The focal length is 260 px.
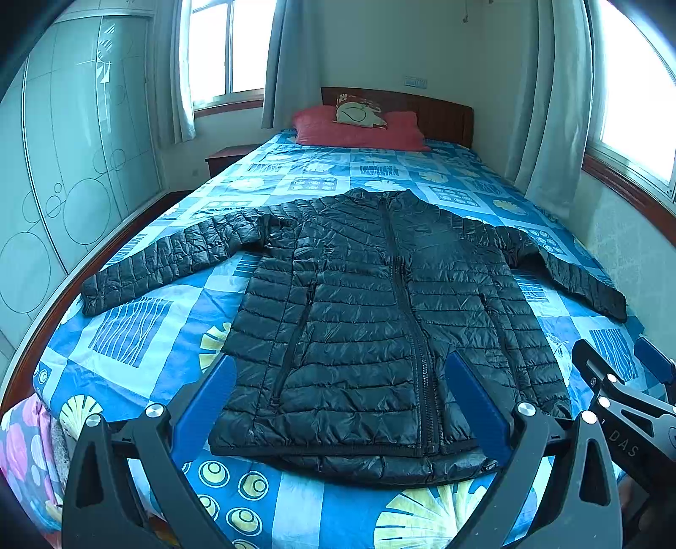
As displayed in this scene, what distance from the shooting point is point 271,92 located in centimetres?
142.4

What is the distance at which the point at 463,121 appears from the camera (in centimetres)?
150.2

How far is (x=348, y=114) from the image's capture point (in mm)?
1331

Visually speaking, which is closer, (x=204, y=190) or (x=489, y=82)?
(x=204, y=190)

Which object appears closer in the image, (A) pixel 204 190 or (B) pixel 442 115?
(A) pixel 204 190

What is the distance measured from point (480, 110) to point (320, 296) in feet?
6.18

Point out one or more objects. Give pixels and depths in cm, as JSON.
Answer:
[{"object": "blue patterned bed", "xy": [139, 333], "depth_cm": 31.7}]

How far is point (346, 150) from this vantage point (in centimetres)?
124.8

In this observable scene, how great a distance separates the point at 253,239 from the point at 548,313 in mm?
583

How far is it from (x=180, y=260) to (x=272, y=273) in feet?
0.68

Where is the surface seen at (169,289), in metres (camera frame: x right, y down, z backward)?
(-0.311, 0.012, -0.392)

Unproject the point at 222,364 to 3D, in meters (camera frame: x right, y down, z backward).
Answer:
(-0.049, 0.033, -0.094)

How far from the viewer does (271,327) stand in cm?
32.7

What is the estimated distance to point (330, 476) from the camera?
20.6 cm

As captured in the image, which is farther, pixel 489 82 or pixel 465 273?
pixel 489 82

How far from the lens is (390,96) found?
147.1 cm

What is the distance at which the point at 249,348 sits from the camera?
0.981 ft

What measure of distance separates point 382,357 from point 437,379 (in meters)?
0.07
